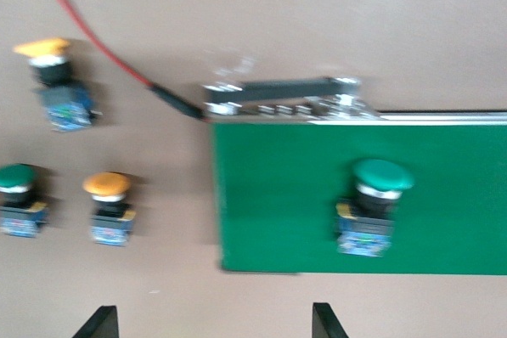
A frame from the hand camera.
If a zoomed-in crop is centered on the green-capped button seen at column 383, row 175 and I want it on the yellow button seen at column 105, row 183 instead, which way do I slide the crop, left or right? Answer: left
If the green button seen at column 17, row 174 were spun around to face directly toward the yellow button seen at column 105, row 183, which side of the picture would it be facing, left or right? Answer: right
With the gripper at the image centre, which of its sides is less likely to bump the green button seen at column 17, row 174, right or left? Answer: right
